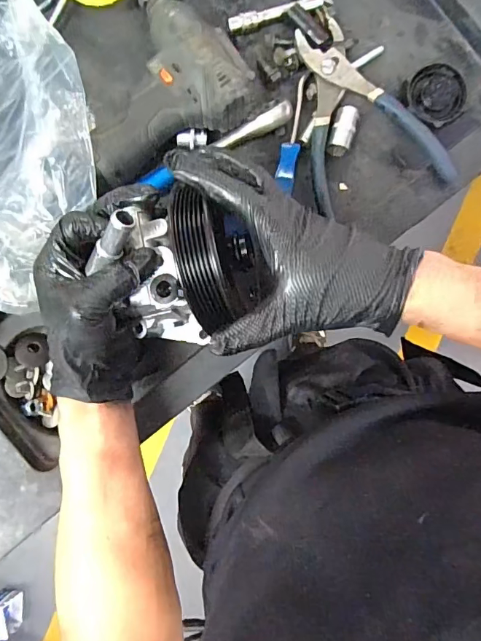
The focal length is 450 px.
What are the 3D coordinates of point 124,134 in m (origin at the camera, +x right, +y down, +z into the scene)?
(-0.105, -0.166, 0.404)

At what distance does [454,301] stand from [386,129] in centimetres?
25.2

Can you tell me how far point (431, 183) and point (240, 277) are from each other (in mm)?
227

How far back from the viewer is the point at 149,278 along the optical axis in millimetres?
324

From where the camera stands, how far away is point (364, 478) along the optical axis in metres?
0.27

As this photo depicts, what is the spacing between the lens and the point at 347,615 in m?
0.20

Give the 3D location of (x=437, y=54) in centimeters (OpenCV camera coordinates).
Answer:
(18.9, -25.8, 47.4)

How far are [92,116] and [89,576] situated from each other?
16.45 inches

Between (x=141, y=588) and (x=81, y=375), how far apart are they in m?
0.16

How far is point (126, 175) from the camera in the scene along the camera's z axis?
1.346 ft

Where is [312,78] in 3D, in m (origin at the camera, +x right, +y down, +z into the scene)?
(0.066, -0.232, 0.455)

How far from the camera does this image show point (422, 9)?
0.47m

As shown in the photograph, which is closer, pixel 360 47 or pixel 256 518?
pixel 256 518

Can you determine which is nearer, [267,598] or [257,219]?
[267,598]

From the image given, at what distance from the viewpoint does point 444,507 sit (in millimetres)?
229

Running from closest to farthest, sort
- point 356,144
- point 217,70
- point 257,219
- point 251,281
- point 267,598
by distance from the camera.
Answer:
point 267,598, point 257,219, point 251,281, point 217,70, point 356,144

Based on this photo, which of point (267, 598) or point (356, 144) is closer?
point (267, 598)

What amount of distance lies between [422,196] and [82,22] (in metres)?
0.37

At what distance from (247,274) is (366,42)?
0.29 meters

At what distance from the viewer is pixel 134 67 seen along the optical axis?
0.46 meters

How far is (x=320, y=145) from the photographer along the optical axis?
44.2 cm

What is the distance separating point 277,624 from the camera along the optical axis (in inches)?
8.06

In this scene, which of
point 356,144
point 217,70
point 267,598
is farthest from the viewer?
point 356,144
